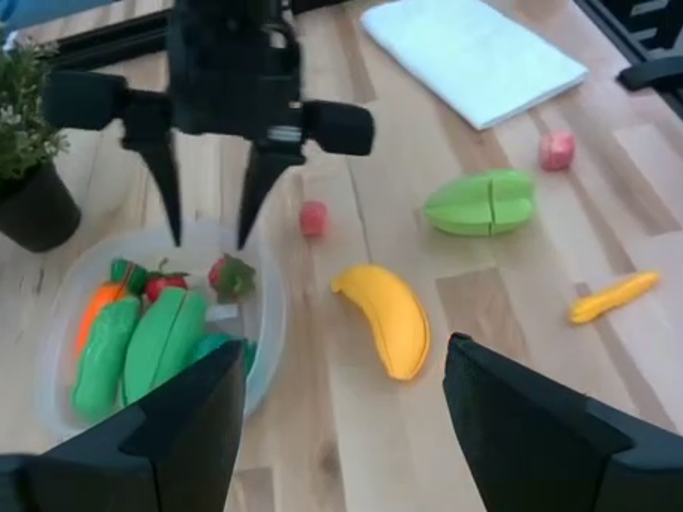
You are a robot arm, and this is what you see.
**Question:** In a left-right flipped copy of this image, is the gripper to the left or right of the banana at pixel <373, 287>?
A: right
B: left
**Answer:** A

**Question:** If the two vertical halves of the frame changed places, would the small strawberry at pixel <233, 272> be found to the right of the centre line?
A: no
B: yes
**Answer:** B

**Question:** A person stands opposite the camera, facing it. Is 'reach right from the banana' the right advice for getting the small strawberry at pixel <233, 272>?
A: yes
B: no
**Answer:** A

